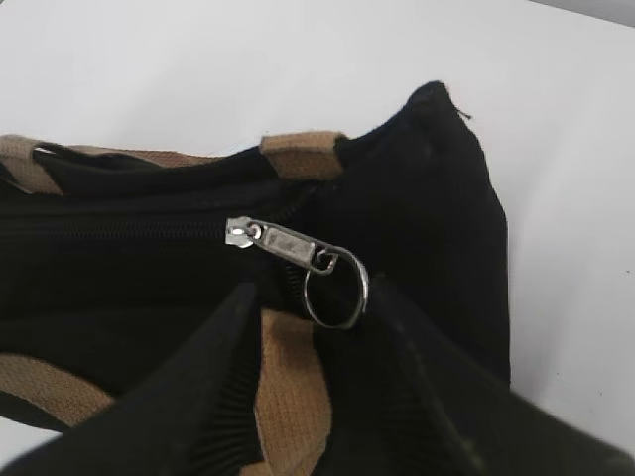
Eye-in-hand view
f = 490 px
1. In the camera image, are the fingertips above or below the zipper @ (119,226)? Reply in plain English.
The fingertips appear below the zipper @ (119,226) in the camera image.
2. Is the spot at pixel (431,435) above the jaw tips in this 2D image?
No.
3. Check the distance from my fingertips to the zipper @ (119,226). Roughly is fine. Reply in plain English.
That's about 6 cm.
